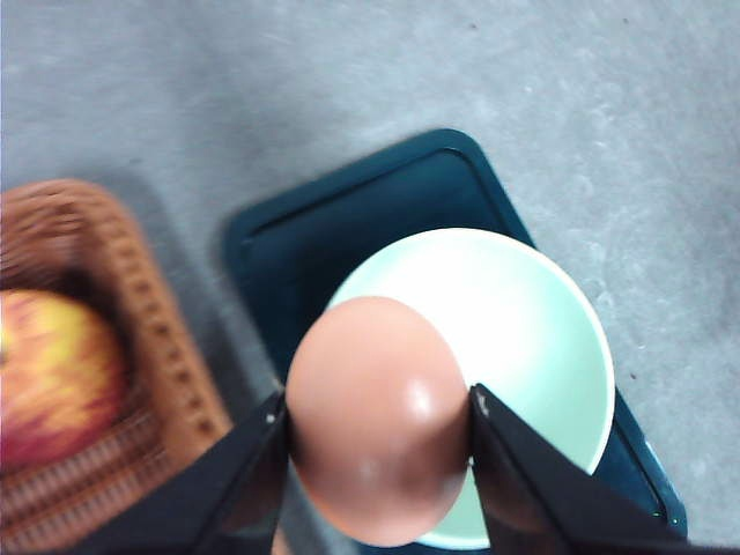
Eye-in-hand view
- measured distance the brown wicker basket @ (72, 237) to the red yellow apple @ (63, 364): 6.8 centimetres
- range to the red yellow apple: 20.3 centimetres
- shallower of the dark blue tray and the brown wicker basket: The brown wicker basket
